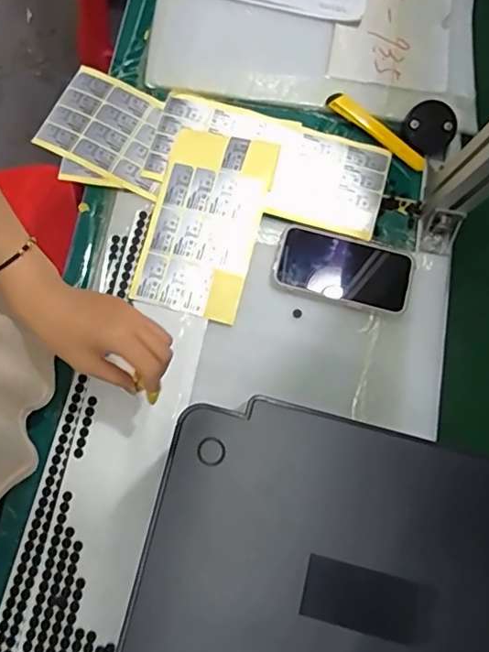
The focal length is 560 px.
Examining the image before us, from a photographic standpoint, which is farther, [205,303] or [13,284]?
[205,303]

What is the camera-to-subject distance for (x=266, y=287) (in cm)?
62.3

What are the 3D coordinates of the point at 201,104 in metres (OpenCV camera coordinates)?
(-0.054, -0.270, 0.665)

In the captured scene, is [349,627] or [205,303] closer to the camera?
[349,627]

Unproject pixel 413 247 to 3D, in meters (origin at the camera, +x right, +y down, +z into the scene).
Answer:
(0.192, -0.091, 0.658)

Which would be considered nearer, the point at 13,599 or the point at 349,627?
the point at 349,627

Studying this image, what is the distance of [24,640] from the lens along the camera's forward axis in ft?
1.738

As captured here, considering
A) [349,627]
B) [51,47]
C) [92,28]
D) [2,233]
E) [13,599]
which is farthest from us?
[51,47]

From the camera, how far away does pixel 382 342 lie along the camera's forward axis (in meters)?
0.631

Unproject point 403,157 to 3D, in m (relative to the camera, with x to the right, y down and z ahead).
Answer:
(0.187, -0.201, 0.676)

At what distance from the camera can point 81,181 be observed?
0.637 metres

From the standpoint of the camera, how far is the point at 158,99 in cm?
66.2

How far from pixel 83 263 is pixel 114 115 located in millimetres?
192

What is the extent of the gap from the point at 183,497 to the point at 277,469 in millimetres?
43

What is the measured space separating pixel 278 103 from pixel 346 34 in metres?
0.133

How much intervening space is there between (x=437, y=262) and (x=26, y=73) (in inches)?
50.91

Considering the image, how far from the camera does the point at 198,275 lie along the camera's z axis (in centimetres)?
60.8

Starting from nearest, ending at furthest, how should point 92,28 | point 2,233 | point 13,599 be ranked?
point 2,233 < point 13,599 < point 92,28

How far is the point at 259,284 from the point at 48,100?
116.2 cm

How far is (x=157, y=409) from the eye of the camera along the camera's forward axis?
22.63 inches

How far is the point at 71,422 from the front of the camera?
0.573 meters

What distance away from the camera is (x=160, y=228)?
617 mm

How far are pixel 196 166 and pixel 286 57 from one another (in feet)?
0.625
